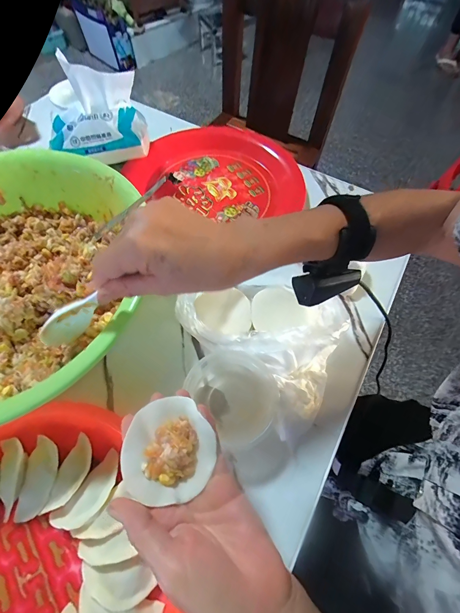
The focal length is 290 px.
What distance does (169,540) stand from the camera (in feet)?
0.610

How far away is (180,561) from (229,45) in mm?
1155

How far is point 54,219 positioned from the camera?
41.9 cm

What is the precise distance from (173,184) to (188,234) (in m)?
0.330

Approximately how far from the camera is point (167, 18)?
5.352ft

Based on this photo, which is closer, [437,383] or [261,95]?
[261,95]

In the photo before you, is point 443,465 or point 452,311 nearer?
point 443,465

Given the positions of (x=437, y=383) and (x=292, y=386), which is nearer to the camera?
(x=292, y=386)

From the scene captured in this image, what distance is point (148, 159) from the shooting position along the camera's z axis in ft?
1.623

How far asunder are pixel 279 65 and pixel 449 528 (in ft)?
3.267

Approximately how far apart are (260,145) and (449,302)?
0.924 meters

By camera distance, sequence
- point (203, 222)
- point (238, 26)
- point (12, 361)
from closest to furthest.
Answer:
point (203, 222) → point (12, 361) → point (238, 26)

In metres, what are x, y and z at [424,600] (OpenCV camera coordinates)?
(0.137, 0.207, 0.201)

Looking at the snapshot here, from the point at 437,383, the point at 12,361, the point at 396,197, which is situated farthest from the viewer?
the point at 437,383

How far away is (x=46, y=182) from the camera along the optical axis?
0.389 m

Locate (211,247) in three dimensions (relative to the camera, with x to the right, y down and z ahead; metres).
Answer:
(-0.014, -0.045, 0.216)

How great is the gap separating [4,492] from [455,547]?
385 millimetres

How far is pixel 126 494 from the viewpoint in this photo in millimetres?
203

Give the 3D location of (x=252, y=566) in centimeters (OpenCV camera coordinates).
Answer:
(1.5, 16.7, 18.4)

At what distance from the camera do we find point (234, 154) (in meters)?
0.525

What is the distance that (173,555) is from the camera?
178 millimetres

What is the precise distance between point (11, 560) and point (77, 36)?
2.365 metres

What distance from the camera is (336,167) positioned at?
1.341 meters
